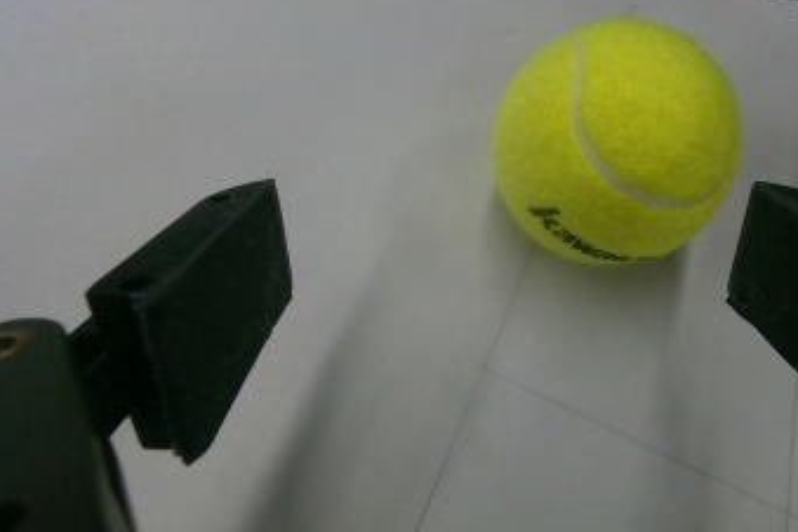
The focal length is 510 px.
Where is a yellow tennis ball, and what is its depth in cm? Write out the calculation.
Position in the image: (617, 142)
Edge pixels: (495, 141), (737, 141)
Size in the image = 737 - 495 = 242 px
True size ≈ 6.0 cm
Distance from the camera = focal length · true size / size in the image = 510 · 6.0 / 242 = 12.6 cm
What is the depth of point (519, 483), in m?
0.130
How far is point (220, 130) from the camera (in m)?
0.162
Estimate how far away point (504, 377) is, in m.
0.143
